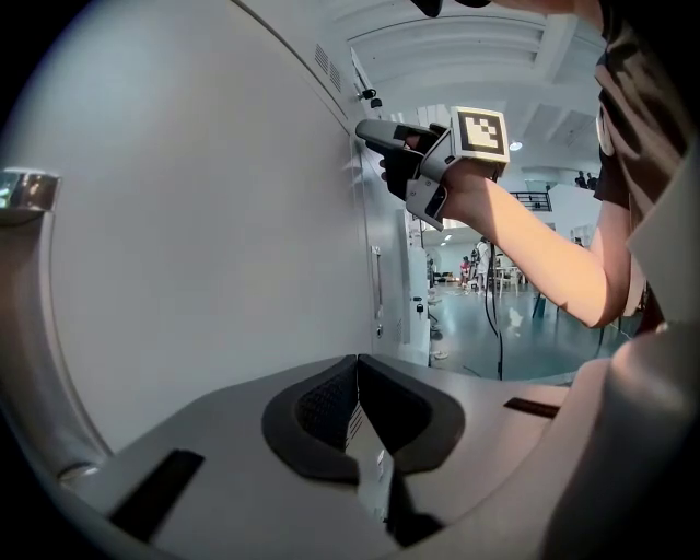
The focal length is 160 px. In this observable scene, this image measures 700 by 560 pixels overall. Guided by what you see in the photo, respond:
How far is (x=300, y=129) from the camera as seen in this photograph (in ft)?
0.31

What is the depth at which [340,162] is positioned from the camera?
6.02 inches

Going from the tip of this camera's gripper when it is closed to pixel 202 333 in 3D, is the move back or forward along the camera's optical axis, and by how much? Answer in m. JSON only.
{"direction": "back", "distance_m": 0.062}

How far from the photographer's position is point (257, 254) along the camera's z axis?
7.2 cm

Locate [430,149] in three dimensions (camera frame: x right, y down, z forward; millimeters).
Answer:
(93, -153, 156)

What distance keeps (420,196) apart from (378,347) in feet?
0.74

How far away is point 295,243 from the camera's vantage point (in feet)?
0.32

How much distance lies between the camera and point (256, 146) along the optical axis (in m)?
0.07

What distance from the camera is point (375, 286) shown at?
0.24 meters

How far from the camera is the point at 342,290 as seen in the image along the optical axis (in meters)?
0.15

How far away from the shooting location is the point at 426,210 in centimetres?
19.5

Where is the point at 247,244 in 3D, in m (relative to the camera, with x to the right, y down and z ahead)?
(-0.048, -0.015, 0.067)

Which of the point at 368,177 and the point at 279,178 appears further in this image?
the point at 368,177

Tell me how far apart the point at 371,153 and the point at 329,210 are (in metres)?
0.22

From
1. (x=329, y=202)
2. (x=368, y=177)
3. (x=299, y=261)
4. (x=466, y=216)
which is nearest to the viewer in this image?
(x=299, y=261)

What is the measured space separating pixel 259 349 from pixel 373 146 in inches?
10.71

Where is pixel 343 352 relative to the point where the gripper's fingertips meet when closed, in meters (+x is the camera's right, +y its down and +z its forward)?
(-0.016, 0.016, 0.035)

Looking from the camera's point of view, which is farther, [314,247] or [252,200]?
[314,247]

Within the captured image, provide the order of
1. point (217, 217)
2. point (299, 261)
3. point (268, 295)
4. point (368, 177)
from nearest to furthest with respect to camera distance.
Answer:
point (217, 217) < point (268, 295) < point (299, 261) < point (368, 177)

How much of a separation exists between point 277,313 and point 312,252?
0.05m

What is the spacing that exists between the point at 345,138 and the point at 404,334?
48.7 centimetres

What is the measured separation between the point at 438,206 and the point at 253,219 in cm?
20.9

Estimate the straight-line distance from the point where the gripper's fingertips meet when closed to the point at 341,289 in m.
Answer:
0.06

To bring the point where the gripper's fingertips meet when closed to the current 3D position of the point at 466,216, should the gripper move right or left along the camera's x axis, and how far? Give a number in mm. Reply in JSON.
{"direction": "right", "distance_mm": 143}

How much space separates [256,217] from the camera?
0.234ft

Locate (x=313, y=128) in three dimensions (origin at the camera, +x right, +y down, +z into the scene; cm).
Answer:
(-3.3, -12.6, 10.9)

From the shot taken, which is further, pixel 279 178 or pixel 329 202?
pixel 329 202
